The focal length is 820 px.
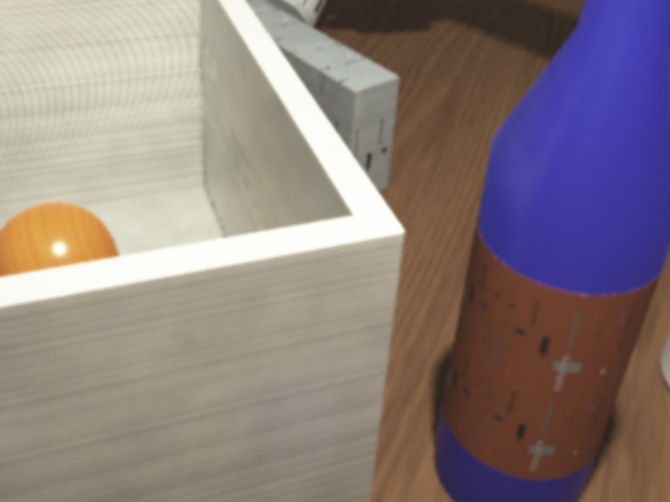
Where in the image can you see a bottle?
(577, 214)

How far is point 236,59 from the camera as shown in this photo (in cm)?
44.6

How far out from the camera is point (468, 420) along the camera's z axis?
0.380m

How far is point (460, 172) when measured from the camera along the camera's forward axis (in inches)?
25.43

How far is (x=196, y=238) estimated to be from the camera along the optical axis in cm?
55.9

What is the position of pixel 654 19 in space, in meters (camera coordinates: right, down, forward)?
(0.105, -0.076, 0.265)

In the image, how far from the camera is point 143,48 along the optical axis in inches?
20.62

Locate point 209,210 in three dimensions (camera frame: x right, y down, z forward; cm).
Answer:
(-8.9, -2.9, 58.3)

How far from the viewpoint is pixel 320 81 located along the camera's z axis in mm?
569

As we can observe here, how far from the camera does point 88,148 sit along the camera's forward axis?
55.5cm

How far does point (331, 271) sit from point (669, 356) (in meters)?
0.265

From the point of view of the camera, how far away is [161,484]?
0.340 m

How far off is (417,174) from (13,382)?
412 millimetres
